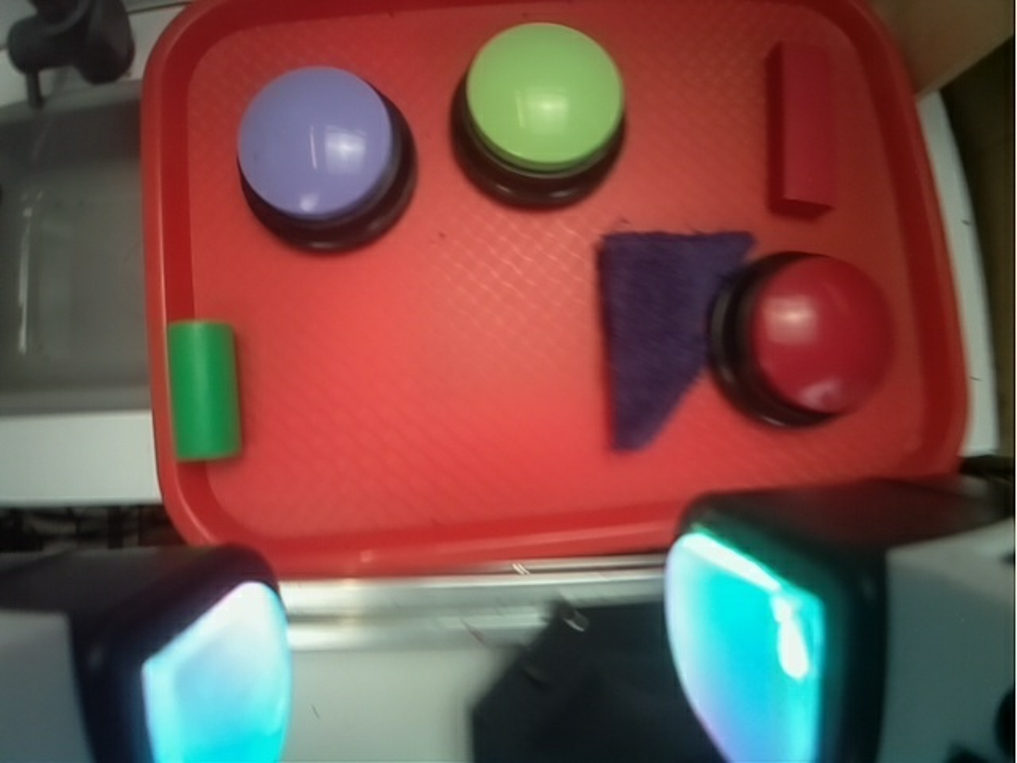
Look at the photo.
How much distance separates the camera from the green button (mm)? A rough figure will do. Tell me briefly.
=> The green button lies at roughly 229 mm from the camera.
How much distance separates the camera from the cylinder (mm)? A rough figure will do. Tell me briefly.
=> The cylinder lies at roughly 229 mm from the camera.
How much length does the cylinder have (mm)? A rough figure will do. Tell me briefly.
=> The maximum extent of the cylinder is roughly 61 mm.
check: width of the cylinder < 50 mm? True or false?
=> true
